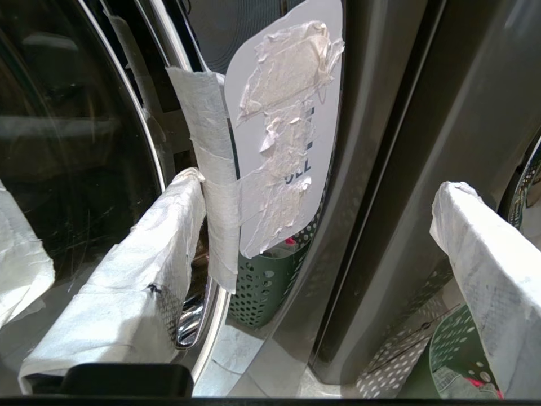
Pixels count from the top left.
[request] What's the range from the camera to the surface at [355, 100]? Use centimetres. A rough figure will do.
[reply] approx. 23cm
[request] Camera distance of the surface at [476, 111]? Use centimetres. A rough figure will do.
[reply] approx. 25cm
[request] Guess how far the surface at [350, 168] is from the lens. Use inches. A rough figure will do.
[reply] approx. 11in
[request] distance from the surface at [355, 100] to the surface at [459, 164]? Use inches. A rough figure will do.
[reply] approx. 5in
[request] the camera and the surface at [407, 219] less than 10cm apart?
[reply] no
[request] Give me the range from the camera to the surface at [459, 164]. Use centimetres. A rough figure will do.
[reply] approx. 29cm
